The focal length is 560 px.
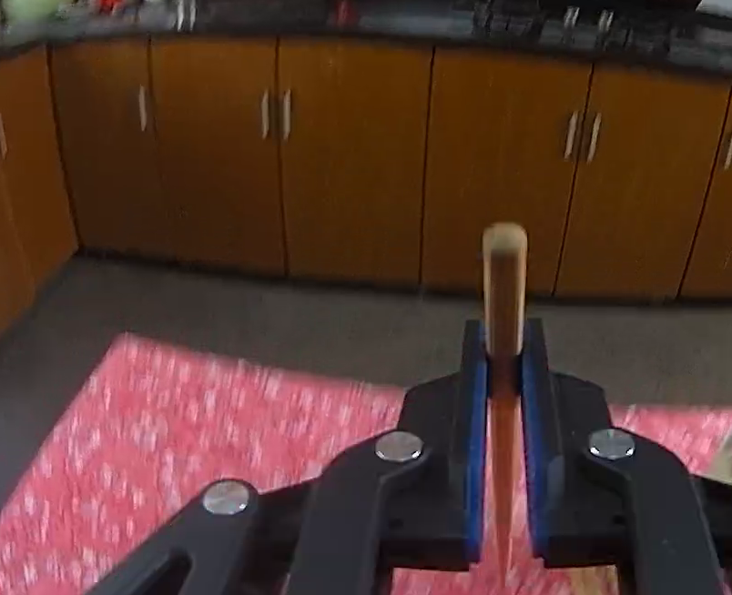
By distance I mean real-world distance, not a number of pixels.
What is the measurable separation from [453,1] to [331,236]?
32.03 inches

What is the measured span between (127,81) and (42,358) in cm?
78.7

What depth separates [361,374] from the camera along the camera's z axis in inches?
54.89

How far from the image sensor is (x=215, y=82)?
4.379 feet

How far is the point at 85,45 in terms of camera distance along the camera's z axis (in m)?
1.341

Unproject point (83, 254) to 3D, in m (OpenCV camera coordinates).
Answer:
(-1.007, -0.106, 1.794)

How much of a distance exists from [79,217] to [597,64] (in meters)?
1.630

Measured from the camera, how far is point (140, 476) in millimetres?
385

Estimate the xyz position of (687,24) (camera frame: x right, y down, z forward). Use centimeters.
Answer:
(105.8, -91.0, 148.5)

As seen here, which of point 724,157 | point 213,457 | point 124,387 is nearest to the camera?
point 213,457

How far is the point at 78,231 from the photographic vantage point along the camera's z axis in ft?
5.656

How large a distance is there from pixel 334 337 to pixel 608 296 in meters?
0.790

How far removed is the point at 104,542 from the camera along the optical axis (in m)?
0.334

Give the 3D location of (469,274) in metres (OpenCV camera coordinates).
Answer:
(0.288, -0.064, 1.545)

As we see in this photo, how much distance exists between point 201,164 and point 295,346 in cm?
55.2

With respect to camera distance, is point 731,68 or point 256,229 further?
point 256,229

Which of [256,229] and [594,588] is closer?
[594,588]

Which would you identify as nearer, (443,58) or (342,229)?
(443,58)

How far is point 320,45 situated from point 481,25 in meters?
0.402

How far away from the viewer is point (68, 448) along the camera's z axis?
397 millimetres

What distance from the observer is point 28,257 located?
1.479 meters

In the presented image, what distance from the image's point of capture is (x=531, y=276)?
1.517m

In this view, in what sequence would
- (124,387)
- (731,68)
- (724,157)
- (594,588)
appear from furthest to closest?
(724,157) → (731,68) → (124,387) → (594,588)
